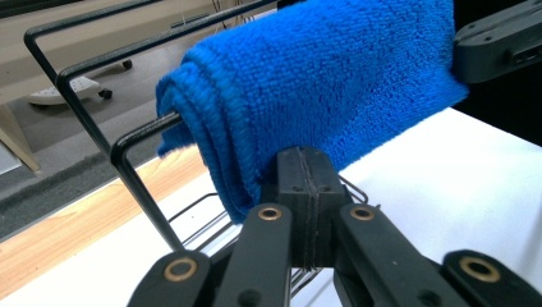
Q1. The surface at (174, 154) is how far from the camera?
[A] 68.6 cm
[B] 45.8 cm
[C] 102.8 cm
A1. B

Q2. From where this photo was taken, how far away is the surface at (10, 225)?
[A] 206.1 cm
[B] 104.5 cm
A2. B

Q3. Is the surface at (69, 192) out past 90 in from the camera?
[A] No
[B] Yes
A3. A

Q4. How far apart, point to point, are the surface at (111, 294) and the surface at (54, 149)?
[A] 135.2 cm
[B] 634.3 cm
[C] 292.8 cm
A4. A

